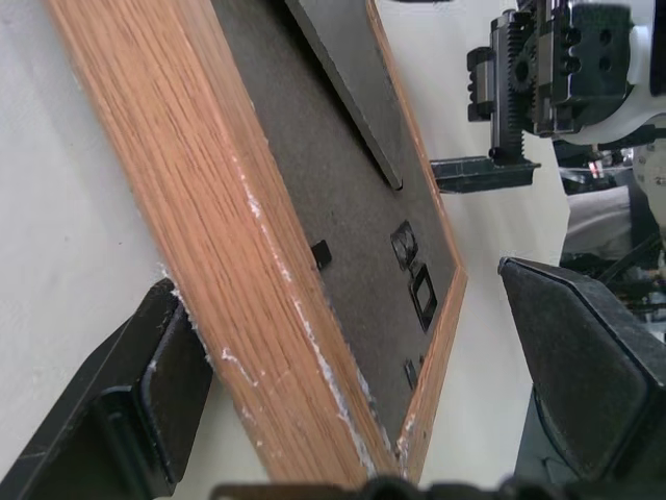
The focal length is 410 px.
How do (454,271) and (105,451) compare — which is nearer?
(105,451)

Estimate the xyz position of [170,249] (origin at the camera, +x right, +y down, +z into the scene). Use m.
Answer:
(-0.028, 0.000, 0.071)

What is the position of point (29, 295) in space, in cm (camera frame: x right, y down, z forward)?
(-5.6, 0.8, 7.6)

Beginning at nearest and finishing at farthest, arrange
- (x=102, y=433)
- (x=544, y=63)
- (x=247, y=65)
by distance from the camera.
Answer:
1. (x=102, y=433)
2. (x=247, y=65)
3. (x=544, y=63)

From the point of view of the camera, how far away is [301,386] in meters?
0.070

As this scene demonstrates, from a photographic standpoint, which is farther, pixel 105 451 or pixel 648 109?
pixel 648 109

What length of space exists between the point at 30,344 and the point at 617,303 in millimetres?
107

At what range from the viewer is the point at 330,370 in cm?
6.8

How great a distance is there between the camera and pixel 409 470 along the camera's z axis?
3.35 inches

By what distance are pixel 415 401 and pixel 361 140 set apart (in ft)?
0.250

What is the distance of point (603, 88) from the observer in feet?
0.477

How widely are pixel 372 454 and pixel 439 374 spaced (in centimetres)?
6.3

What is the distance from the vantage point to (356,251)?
100mm

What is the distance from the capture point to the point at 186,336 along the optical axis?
0.247ft

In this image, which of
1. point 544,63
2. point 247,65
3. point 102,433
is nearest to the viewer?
point 102,433

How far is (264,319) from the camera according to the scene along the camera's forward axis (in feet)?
0.226

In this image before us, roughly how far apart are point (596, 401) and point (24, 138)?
0.379 feet

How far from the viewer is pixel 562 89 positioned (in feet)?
0.474

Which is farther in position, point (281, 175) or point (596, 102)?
point (596, 102)

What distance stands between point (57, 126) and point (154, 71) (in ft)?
0.106

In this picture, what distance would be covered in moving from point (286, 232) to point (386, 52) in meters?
0.119

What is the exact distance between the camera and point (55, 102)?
0.085 meters

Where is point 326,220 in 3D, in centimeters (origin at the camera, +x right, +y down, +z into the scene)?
(-0.1, -0.7, 9.1)
